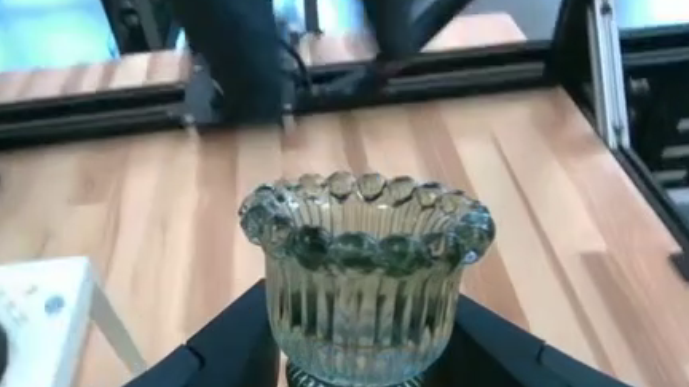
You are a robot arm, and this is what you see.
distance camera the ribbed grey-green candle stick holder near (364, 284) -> 3.0 inches
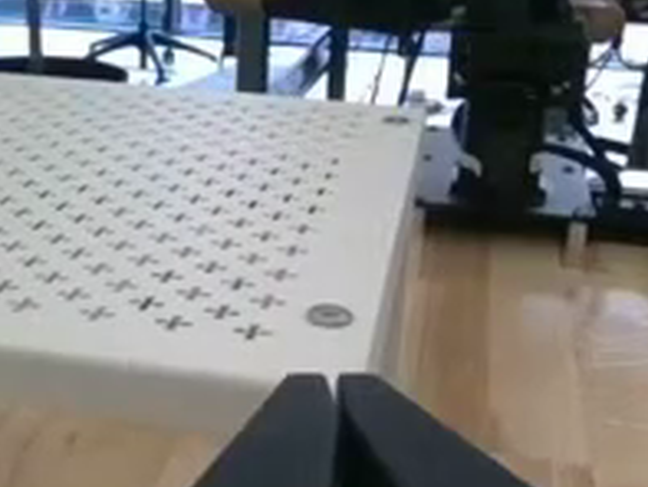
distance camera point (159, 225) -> 10.6 inches
